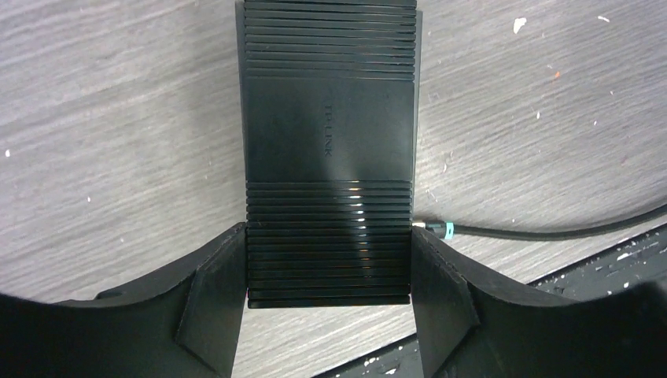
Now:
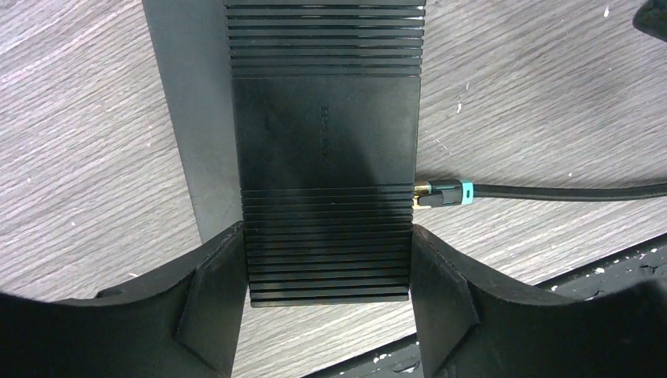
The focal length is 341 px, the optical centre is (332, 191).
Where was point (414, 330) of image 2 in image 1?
[398, 337]
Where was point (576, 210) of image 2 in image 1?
[515, 246]
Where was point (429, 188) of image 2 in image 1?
[424, 225]
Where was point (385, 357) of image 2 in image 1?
[373, 360]
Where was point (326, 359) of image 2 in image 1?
[326, 363]
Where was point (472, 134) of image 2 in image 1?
[452, 187]
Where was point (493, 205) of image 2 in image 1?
[462, 240]
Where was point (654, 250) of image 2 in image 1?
[562, 276]
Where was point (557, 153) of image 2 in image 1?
[506, 205]
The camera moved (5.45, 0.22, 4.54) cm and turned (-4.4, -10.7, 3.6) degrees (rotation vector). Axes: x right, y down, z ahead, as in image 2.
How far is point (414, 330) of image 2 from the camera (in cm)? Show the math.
Match in image 1: (398, 337)
Lens distortion: small
With the camera's turn undone = (398, 337) rotated by (4.4, 10.7, -3.6) degrees = (473, 308)
Shift in x = 473 − 414 = 59 px
Pixels from centre = 473 − 332 = 141 px
Depth = (focal length × move right − pixels from centre × move ahead) / shift = (341 × 5.45 − 141 × 4.54) / 59 = (1858.45 − 640.14) / 59 = 1218.31 / 59 = 20.6 cm
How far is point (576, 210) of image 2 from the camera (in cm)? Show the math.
Match in image 1: (515, 246)
Lens distortion: small
With the camera's turn undone = (515, 246) rotated by (4.4, 10.7, -3.6) degrees = (608, 210)
Shift in x = 608 − 576 = 32 px
Pixels from centre = 608 − 332 = 276 px
Depth = (focal length × move right − pixels from centre × move ahead) / shift = (341 × 5.45 − 276 × 4.54) / 32 = (1858.45 − 1253.04) / 32 = 605.41 / 32 = 18.9 cm
